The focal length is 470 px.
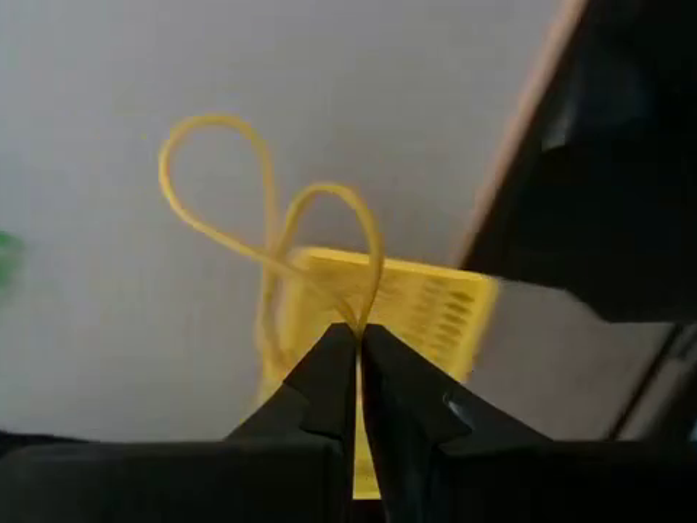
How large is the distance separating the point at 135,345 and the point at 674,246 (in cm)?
65.8

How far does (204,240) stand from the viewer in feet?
0.855

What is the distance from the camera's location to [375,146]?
27.8 centimetres

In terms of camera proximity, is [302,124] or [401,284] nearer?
[302,124]

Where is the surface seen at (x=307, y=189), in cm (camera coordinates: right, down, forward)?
(-2.4, -4.1, 27.1)

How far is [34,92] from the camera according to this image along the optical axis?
0.210 metres

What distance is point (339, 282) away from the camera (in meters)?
0.251

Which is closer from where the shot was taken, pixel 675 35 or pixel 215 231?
pixel 215 231

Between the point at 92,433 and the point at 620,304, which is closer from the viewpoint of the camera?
the point at 92,433

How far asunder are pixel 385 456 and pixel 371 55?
23.0 cm

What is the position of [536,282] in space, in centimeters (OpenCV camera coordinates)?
(27.4, 3.1, 70.9)

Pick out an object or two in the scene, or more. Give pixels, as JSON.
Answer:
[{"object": "yellow rubber band", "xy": [267, 238]}]

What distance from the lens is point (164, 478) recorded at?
3.4 cm

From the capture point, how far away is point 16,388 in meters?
0.250

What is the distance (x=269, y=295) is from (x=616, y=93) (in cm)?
67.7

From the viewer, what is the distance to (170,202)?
24.3cm

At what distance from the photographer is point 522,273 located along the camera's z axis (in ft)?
2.288

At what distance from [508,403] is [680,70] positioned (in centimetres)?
116.6
